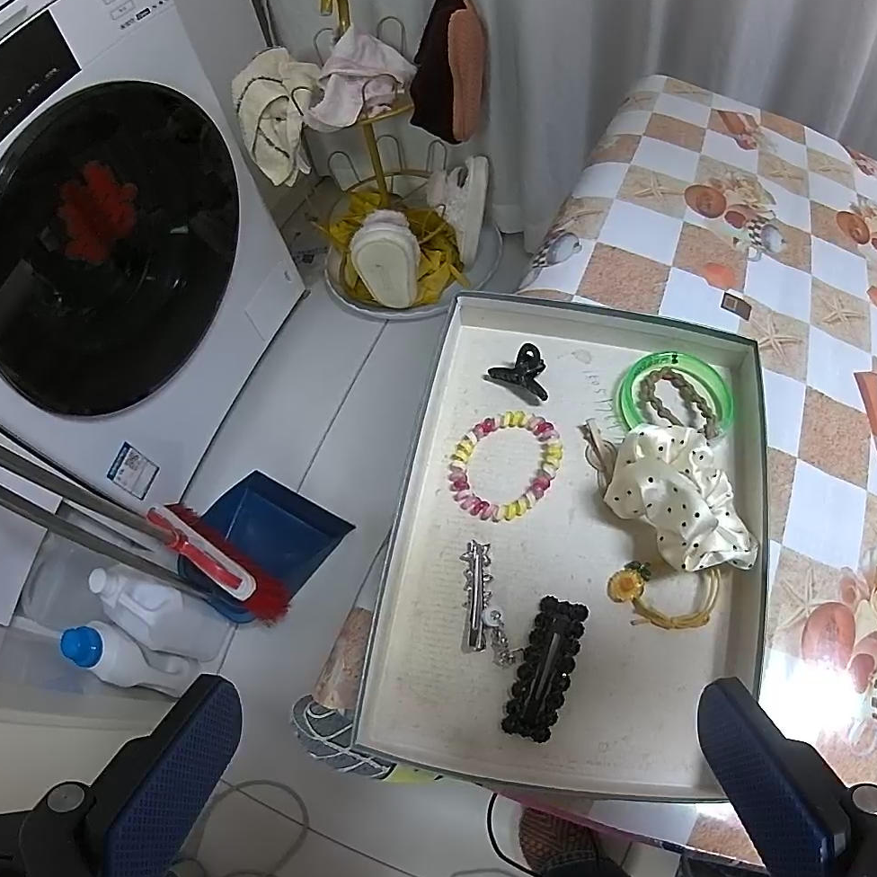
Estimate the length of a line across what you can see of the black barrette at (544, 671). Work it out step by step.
Actual span: about 8.1 cm
Edges: (523, 737), (568, 601)
Span in the image = sqrt((568 - 523)^2 + (737 - 601)^2) = 143 px
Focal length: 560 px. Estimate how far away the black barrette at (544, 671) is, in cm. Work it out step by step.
Depth = focal length * actual span / span in the image = 560 * 8.1 / 143 = 31.7 cm
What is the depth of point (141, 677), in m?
0.744
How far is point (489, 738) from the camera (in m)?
0.296
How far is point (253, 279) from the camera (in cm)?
92.1
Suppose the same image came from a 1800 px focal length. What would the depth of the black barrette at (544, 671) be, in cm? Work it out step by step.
Depth = focal length * actual span / span in the image = 1800 * 8.1 / 143 = 102.0 cm
